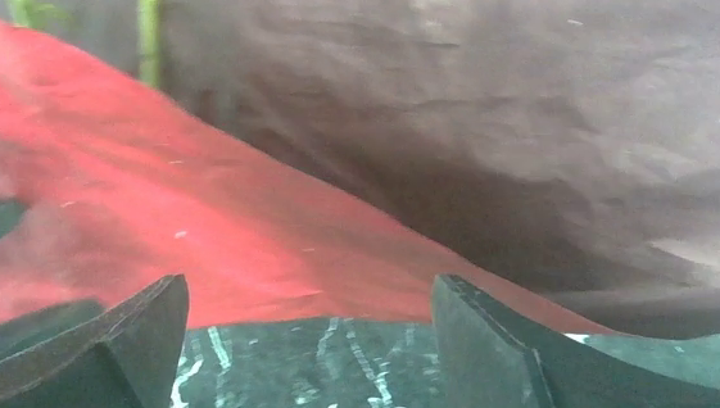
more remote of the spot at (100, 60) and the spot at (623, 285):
spot at (100, 60)
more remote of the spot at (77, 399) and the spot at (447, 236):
spot at (447, 236)
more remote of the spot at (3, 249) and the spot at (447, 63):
spot at (3, 249)
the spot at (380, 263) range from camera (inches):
8.9
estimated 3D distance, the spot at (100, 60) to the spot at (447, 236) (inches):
7.4
